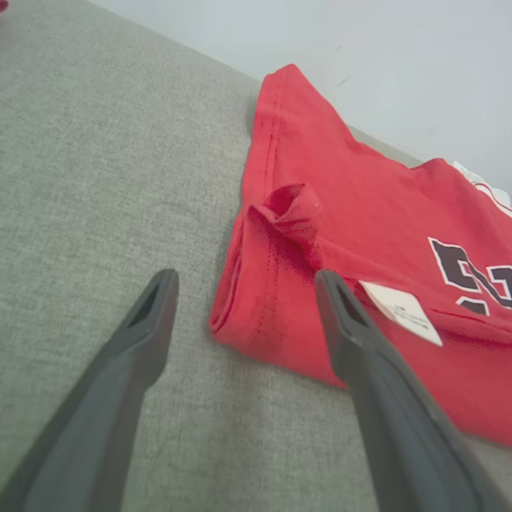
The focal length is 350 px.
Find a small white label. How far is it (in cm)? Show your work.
Position in the image: (396, 303)
Edges: (360, 281), (434, 327)
Apparent span = √((434 - 360)² + (327 - 281)²) = 87 px
Physical span ≈ 4.2 cm
Distance = focal length × physical span / apparent span = 350 × 4.2 / 87 = 16.9 cm
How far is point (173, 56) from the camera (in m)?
0.266
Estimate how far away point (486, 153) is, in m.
0.592
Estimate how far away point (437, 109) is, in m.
0.537
